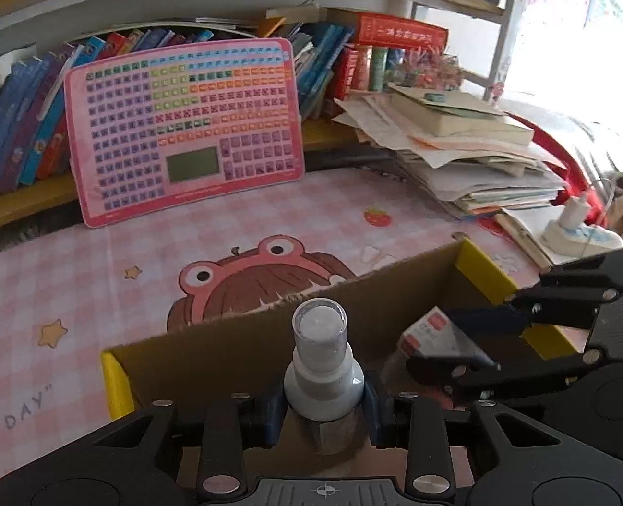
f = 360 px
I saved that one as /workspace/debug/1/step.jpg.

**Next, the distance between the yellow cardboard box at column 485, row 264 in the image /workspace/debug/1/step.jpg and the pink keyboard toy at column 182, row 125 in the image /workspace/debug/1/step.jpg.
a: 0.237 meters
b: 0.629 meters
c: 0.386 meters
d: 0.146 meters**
c

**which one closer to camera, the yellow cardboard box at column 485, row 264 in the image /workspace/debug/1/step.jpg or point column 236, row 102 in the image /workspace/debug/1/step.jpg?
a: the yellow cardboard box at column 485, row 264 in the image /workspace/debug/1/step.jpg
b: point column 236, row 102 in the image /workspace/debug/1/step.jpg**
a

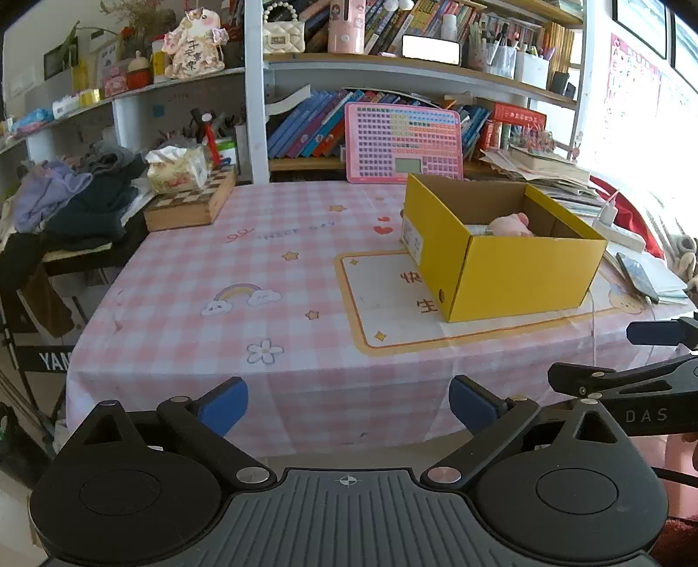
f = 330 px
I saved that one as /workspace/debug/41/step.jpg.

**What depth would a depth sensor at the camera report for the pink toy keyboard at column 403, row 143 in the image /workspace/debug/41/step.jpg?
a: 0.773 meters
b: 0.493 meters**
a

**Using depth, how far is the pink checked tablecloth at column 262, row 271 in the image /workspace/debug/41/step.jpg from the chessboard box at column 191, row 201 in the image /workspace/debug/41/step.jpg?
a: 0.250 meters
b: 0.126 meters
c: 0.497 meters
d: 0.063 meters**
a

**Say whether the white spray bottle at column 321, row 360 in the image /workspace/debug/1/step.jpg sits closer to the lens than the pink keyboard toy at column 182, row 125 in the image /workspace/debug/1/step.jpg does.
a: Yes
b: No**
a

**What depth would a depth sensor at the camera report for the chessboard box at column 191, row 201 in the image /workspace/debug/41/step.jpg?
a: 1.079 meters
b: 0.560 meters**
b

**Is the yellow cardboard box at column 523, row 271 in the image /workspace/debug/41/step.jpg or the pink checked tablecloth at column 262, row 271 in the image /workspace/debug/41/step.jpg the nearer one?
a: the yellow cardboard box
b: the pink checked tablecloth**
a

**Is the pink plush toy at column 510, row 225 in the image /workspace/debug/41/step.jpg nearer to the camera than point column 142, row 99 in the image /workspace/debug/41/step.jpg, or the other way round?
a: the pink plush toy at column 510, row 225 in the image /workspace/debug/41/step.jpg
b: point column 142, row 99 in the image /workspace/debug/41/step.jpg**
a

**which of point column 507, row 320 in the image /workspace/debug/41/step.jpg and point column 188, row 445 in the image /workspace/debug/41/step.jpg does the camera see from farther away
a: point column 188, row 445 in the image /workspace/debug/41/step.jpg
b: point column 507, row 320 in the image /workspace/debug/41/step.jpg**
b

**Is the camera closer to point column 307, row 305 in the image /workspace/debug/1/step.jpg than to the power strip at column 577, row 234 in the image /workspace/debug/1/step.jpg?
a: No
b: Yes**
b

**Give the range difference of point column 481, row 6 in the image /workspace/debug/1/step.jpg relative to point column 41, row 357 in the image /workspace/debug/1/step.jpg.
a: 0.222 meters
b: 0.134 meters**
a

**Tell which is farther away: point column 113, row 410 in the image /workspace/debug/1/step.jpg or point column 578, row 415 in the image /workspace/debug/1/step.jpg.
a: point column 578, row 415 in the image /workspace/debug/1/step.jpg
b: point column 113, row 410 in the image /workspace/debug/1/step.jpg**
b

